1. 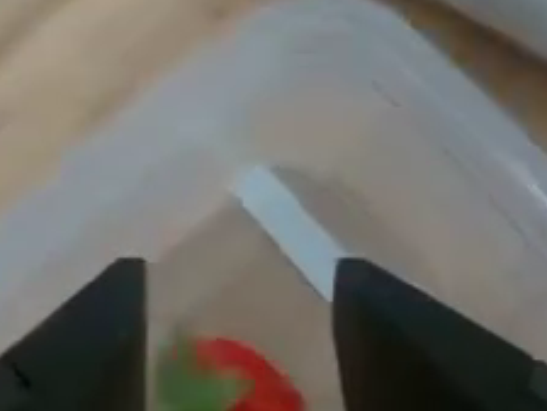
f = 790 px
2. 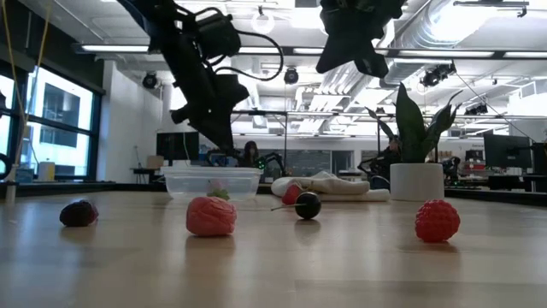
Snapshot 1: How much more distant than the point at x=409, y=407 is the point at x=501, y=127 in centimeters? 14.3 cm
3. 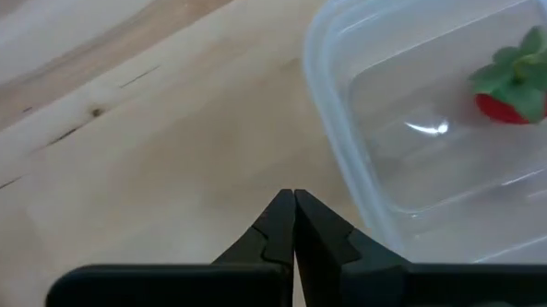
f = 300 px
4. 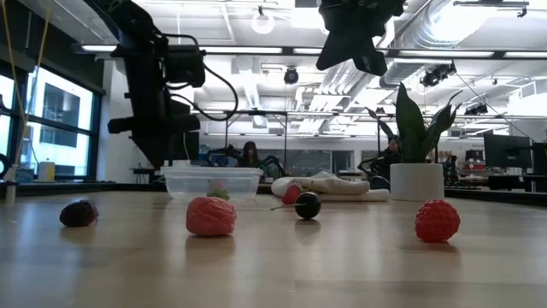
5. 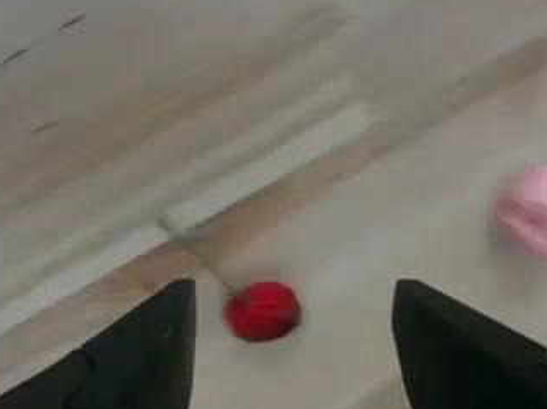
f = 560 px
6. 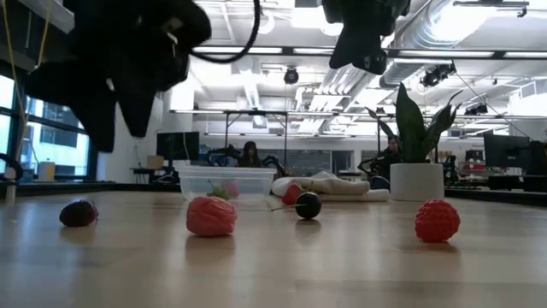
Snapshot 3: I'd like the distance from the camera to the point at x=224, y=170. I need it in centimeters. 16.2 cm
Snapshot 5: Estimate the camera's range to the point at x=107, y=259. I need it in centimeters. 15.9 cm
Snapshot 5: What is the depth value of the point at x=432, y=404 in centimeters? 8.8 cm
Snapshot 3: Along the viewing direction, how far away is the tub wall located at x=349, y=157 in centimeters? 15.8 cm
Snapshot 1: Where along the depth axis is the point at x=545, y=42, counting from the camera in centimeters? 20.9 cm
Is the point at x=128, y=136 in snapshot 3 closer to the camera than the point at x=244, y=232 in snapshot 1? yes
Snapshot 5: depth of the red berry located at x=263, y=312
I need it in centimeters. 16.5 cm
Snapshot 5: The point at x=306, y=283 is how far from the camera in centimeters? 18.3 cm
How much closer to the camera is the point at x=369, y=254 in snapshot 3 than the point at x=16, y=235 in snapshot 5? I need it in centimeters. 8.6 cm
